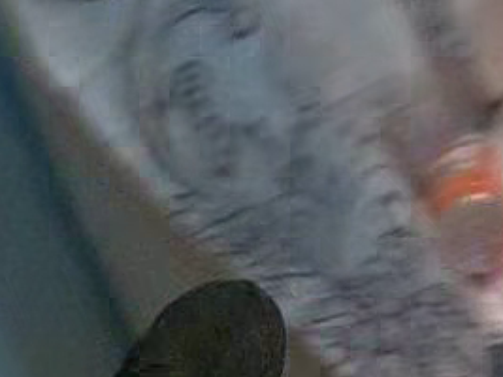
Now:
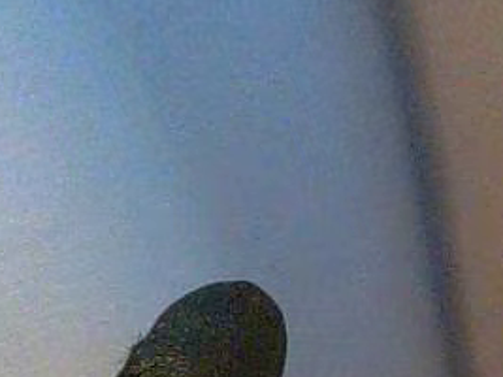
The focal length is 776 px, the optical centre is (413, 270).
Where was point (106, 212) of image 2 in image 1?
out of view
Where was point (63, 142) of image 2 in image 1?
out of view
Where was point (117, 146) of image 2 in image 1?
out of view
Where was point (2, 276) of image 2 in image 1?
out of view
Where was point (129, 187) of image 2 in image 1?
out of view
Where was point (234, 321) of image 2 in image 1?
on the gripper
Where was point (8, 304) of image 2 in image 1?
out of view
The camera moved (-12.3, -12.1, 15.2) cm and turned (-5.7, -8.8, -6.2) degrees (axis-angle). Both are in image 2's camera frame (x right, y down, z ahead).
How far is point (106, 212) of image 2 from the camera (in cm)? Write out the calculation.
Same point in image 1: out of view, so can't triangulate
Depth ≈ 16.0 cm
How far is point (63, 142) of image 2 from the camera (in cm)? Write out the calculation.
Same point in image 1: out of view, so can't triangulate
Depth ≈ 15.0 cm
